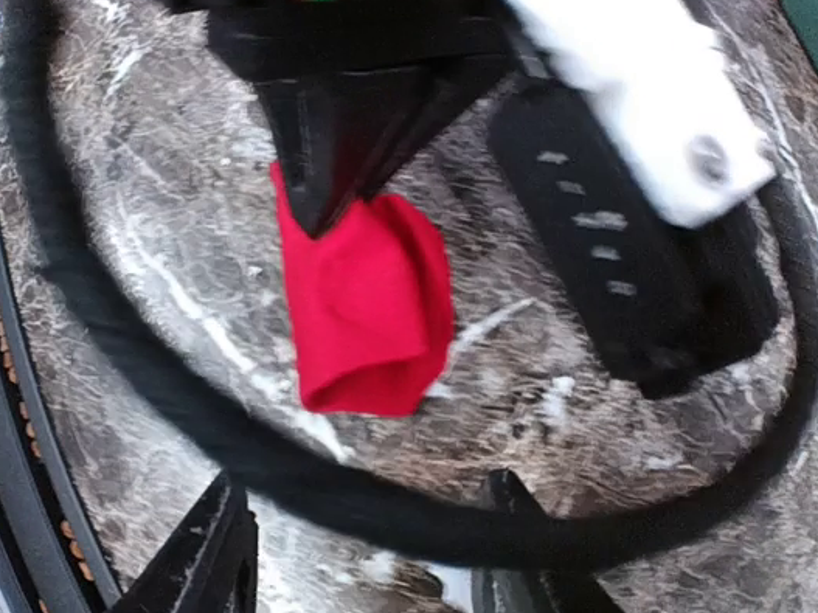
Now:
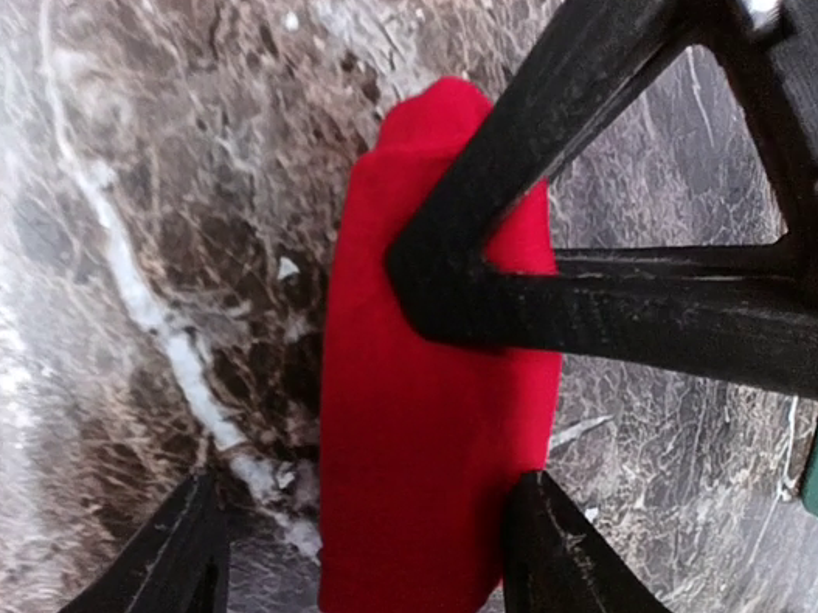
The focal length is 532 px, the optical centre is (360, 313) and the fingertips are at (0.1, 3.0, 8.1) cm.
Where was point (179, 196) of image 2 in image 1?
[196, 256]
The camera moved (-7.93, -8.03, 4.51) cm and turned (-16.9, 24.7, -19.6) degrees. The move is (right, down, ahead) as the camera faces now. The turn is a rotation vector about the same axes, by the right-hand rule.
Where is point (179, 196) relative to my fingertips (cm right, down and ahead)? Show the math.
Match in image 1: (196, 256)
Lens distortion: small
Without the rotation = (196, 256) rotated by (16.9, -24.7, 19.6) degrees = (-74, -81)
Disparity in y = -81 - 196 = -277 px
Pixels from centre = -81 - 313 = -394 px
Depth = (focal length × move down - pixels from centre × move ahead) / disparity = (532 × (-8.03) - (-394) × 4.51) / (-277) = (-4271.96 - (-1776.94)) / (-277) = -2495.02 / (-277) = 9.0 cm
Right of the camera ≈ -3.2 cm
Down from the camera ≈ -2.1 cm
Offset = (right, down, depth) - fingertips = (-3.2, -2.1, 9.0) - (0.1, 3.0, 8.1) = (-3.3, -5.1, 0.9) cm
If I closed now, would that point be between the fingertips? no
